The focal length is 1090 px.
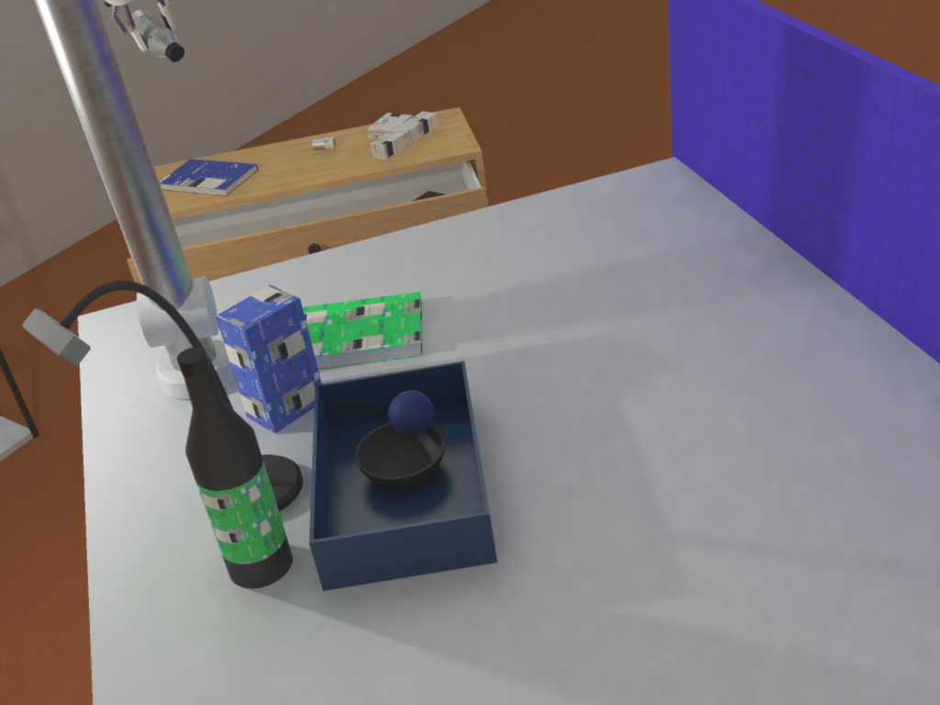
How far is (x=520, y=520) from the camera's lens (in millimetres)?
1285

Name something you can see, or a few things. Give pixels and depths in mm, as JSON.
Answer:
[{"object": "bowl", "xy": [399, 455], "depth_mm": 1403}, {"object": "book", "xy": [365, 330], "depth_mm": 1632}]

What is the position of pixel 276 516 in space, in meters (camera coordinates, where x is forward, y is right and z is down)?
(1.231, -0.218, 0.185)

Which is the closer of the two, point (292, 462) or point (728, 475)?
point (728, 475)

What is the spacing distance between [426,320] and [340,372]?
168 millimetres

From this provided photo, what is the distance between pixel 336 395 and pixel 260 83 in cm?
312.0

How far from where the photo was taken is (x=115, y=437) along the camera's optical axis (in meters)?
1.529

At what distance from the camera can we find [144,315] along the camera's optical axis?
151.5cm

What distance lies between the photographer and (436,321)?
1670 millimetres

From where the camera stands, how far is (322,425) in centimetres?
141.7

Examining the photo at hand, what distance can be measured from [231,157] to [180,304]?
1.171 m

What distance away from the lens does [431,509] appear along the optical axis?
51.89 inches

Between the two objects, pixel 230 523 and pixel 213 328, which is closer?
pixel 230 523

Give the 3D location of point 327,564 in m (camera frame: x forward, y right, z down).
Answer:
(1.210, -0.158, 0.235)

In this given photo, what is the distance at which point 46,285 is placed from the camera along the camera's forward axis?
351.9 centimetres

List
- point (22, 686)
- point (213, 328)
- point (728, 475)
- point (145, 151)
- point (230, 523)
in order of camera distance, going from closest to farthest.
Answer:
point (230, 523) → point (728, 475) → point (145, 151) → point (213, 328) → point (22, 686)

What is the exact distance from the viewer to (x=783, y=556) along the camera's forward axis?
46.72 inches

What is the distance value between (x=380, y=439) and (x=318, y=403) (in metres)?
0.093
